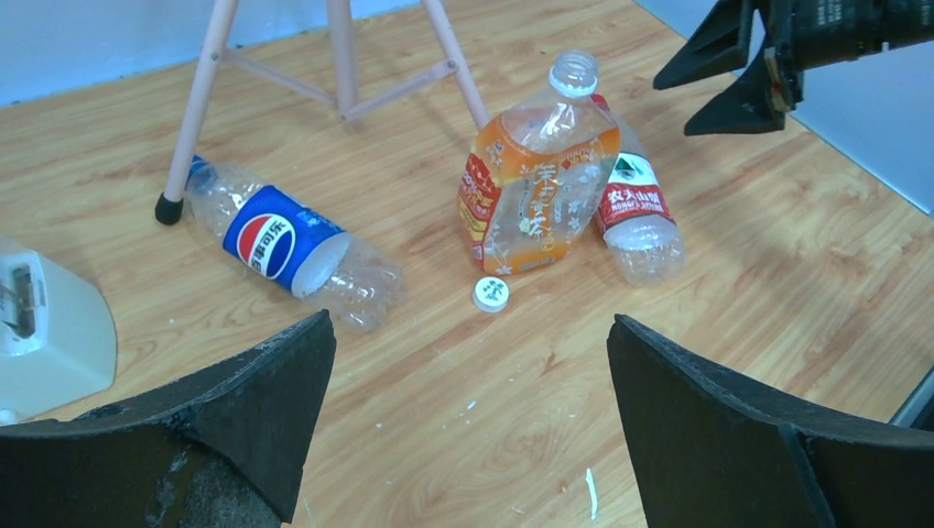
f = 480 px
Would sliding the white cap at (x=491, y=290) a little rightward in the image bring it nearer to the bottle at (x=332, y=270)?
No

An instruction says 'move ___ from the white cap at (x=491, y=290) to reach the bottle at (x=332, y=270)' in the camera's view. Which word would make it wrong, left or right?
Right

